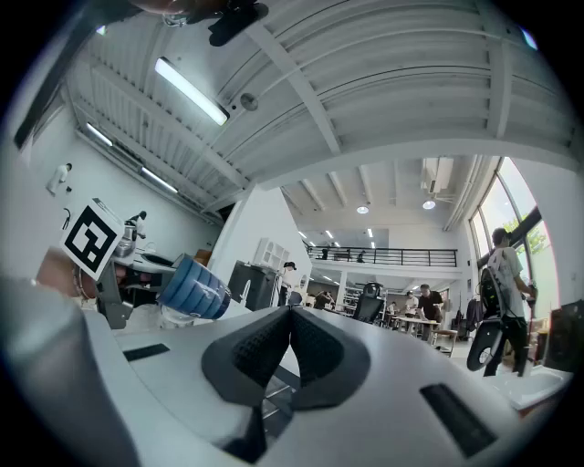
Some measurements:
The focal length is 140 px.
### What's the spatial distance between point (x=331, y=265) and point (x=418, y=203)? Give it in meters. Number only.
5.468

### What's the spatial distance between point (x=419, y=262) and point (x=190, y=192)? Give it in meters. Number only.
9.217

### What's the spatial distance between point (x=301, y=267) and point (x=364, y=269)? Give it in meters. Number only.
3.175

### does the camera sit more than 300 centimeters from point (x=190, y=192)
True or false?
true

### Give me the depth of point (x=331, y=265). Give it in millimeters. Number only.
6800

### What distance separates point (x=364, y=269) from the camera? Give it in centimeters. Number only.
586.6

